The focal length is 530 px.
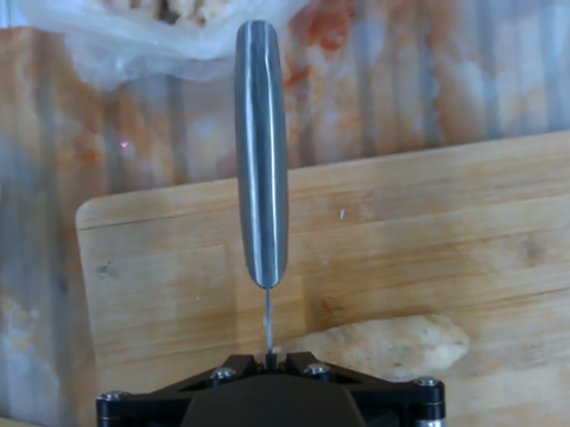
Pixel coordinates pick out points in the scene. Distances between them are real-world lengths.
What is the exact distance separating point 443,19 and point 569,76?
0.293 ft

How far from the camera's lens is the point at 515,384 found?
32.5 cm

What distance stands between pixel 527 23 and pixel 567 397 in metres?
0.236

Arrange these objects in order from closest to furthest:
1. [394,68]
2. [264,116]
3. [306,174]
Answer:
[264,116] → [306,174] → [394,68]

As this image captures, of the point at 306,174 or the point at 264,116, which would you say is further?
the point at 306,174

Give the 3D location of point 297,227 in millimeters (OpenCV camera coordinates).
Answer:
(8, 8, 323)

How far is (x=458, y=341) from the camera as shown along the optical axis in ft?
1.030

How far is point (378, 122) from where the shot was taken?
345 mm

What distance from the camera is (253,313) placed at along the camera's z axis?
1.049ft

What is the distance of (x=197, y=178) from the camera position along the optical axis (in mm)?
338

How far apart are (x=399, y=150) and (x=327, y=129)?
0.048m

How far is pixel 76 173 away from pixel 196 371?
5.65 inches

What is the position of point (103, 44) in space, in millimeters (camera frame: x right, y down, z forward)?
(-100, -93, 296)

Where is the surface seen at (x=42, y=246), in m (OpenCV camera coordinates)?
(-0.151, 0.020, 0.332)

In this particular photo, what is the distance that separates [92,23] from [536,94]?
0.894 feet

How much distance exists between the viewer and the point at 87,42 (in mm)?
299

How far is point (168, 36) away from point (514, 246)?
239mm

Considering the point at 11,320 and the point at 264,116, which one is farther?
the point at 11,320

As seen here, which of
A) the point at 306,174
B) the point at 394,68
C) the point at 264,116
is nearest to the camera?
the point at 264,116

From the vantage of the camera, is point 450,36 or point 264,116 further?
point 450,36

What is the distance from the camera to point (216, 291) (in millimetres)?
319

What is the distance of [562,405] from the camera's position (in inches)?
12.84

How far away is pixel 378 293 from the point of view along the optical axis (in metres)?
0.324
